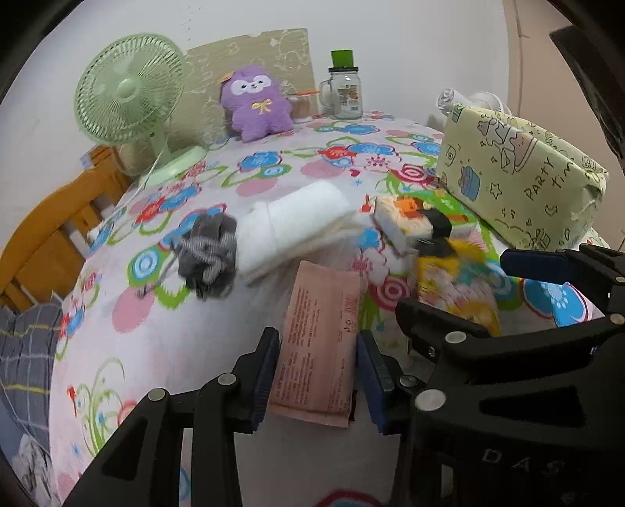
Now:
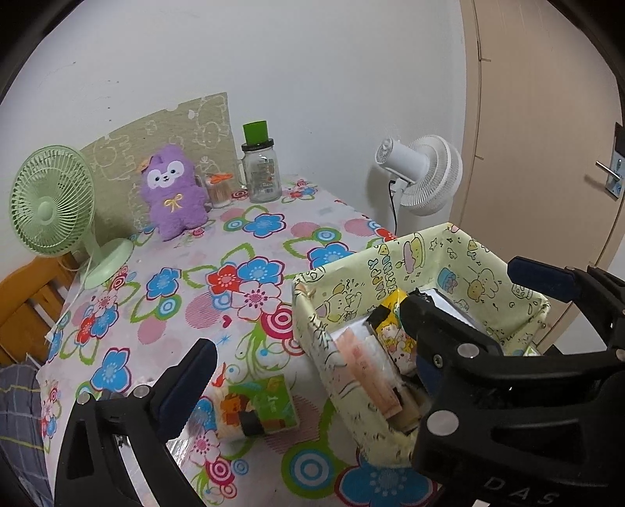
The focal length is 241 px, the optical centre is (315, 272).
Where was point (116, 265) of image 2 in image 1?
[187, 165]
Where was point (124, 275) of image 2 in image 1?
[201, 166]
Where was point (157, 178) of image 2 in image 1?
[244, 86]
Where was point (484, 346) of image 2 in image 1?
on the gripper
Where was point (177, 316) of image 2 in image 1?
[291, 174]
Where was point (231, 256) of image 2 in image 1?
[336, 142]
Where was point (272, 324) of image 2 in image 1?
[404, 175]
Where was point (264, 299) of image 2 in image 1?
[387, 162]
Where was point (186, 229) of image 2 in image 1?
[272, 134]
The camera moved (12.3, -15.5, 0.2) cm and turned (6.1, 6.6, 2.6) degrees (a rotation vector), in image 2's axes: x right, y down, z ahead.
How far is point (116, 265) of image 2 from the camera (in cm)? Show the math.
Same point in image 1: (187, 165)
Lens distortion: too large to triangulate
Depth ≈ 39.4 cm
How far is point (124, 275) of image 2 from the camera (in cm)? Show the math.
Same point in image 1: (201, 166)
Lens distortion: too large to triangulate
Depth ≈ 37.9 cm
